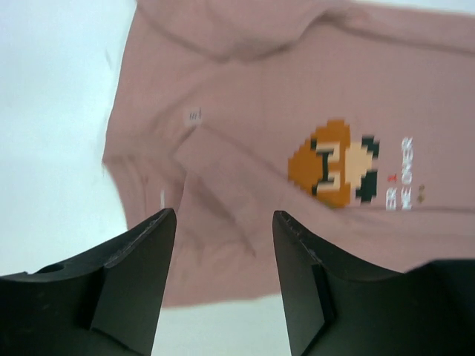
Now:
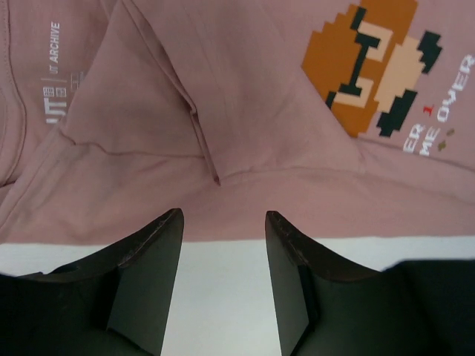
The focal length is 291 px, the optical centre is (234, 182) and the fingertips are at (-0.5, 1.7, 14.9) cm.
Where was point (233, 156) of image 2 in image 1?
[261, 237]
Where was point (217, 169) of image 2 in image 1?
[253, 245]
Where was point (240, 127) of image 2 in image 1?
[261, 219]
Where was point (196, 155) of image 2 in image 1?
[239, 239]
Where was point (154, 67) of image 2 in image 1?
[208, 199]
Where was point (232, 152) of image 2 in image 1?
[260, 234]
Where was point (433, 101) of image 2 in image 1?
[394, 172]
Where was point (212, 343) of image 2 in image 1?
out of view
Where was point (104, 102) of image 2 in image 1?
[184, 222]
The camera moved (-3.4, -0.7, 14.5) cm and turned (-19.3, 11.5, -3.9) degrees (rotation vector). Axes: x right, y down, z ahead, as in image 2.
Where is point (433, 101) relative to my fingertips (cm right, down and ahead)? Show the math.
In image 1: (394, 172)
Lens distortion: small
With the camera's turn undone = (394, 172) rotated by (19.3, -11.5, 3.9) degrees = (335, 83)
Disparity in x = 335 - 433 = -98 px
Pixels from centre = 335 - 234 = 101 px
Depth = (focal length · move right - pixels from centre · move ahead) / disparity = (291 · (-3.4) - 101 · 14.5) / (-98) = (-989.4 - 1464.5) / (-98) = -2453.9 / (-98) = 25.0 cm
Right of the camera ≈ 17.4 cm
Down from the camera ≈ -7.0 cm
Offset = (right, down, depth) - fingertips = (17.4, -7.0, 25.0) - (-0.5, 1.7, 14.9) = (17.9, -8.7, 10.1) cm
Between the fingers? no
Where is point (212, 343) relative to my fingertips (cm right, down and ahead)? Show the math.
In image 1: out of view, so can't triangulate
Estimated depth ≈ 31.7 cm
Right of the camera ≈ -2.4 cm
Down from the camera ≈ 17.7 cm
Offset = (right, down, depth) - fingertips = (-2.4, 17.7, 31.7) - (-0.5, 1.7, 14.9) = (-1.9, 16.0, 16.8) cm
Between the fingers? no
